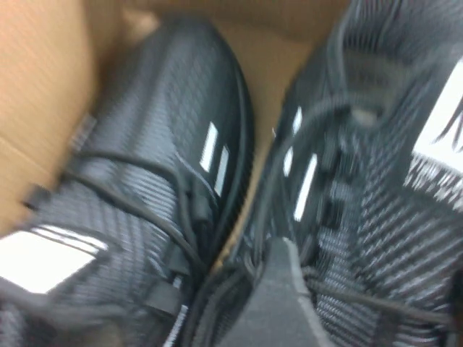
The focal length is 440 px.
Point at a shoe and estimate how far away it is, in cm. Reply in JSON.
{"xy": [132, 228], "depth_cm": 17.9}
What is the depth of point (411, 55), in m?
0.165
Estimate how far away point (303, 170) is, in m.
0.175
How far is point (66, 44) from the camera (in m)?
0.229
